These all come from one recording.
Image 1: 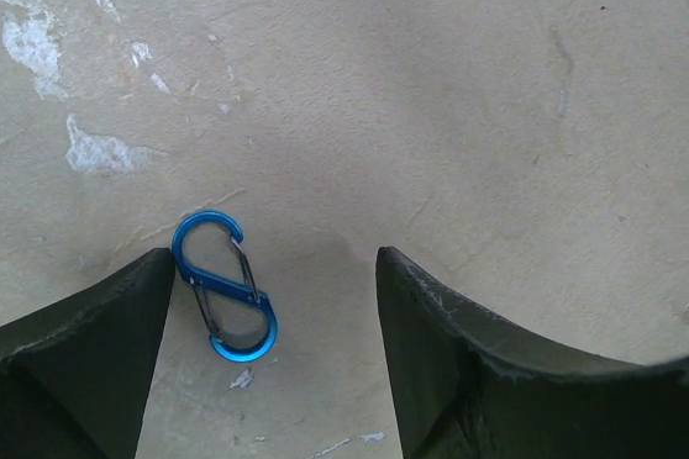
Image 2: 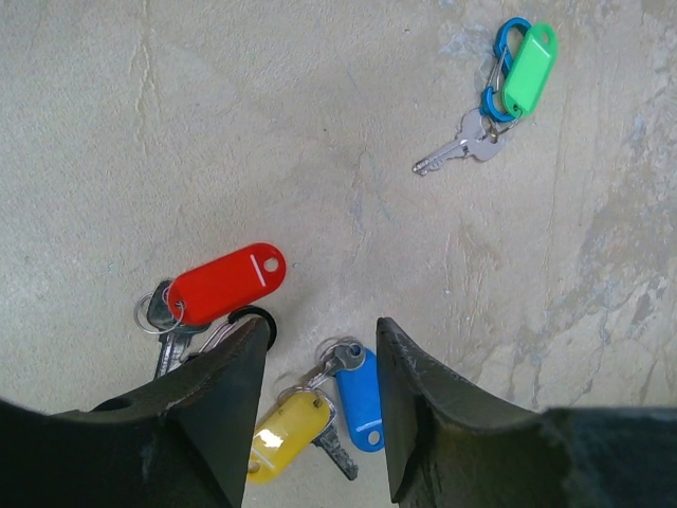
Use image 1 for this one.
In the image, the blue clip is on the left.
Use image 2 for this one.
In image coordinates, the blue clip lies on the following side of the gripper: right.
